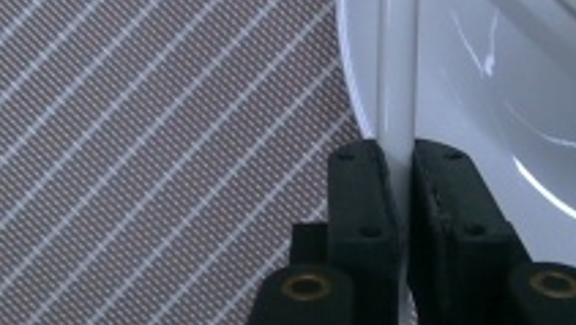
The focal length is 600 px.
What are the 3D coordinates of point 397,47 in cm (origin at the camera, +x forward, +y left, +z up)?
(9.2, -1.7, 1.8)

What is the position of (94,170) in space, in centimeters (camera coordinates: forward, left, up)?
(17.8, 5.6, -0.2)

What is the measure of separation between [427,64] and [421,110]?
1.3 cm

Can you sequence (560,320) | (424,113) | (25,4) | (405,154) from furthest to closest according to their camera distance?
(25,4) → (424,113) → (405,154) → (560,320)

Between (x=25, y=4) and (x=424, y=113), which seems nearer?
(x=424, y=113)

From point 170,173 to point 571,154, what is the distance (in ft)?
0.38

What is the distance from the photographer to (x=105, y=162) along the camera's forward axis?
0.582ft

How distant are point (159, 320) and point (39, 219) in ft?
0.15

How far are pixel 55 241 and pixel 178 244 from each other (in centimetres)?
3.6

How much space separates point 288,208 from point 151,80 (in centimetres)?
5.5

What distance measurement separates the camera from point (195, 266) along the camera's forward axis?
0.17m

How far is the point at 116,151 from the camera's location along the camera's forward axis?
177mm

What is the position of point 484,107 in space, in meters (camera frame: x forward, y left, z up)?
(0.163, -0.056, 0.015)

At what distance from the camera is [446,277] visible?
73 millimetres

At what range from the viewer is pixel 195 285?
174 mm

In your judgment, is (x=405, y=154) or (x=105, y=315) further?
(x=105, y=315)

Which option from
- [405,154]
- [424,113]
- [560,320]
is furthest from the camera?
[424,113]

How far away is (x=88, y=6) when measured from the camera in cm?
17.9

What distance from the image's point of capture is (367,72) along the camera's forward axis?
0.15 meters

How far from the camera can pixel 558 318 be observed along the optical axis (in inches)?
2.43

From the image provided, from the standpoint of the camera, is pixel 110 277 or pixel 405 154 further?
pixel 110 277

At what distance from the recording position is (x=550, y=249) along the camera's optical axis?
159 millimetres

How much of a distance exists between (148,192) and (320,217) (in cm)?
5.0
